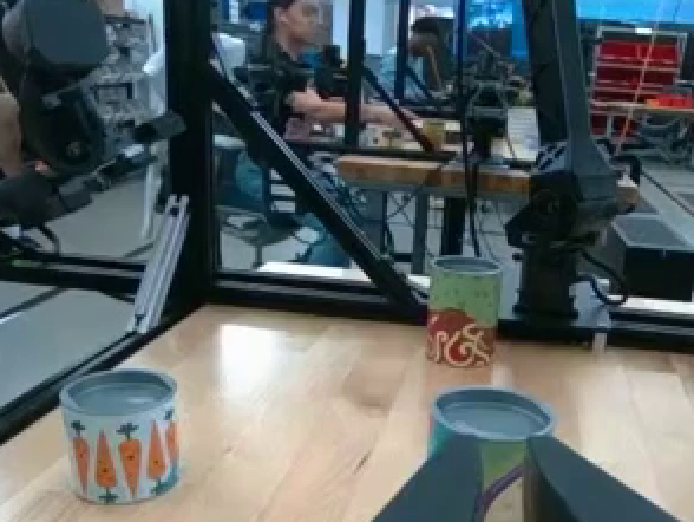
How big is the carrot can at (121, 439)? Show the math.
Actual span ≈ 7.8 cm
Endpoints: (115, 372), (128, 501)
Span in the image = √((128 − 115)² + (501 − 372)²) = 130 px
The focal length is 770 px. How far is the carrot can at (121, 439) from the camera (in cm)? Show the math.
Depth = focal length × actual span / span in the image = 770 × 7.8 / 130 = 46.2 cm
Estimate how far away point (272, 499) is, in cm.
44.9
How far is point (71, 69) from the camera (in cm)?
42.6
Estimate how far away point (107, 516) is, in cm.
42.2
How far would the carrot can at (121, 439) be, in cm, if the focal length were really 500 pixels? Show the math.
Depth = focal length × actual span / span in the image = 500 × 7.8 / 130 = 30.0 cm
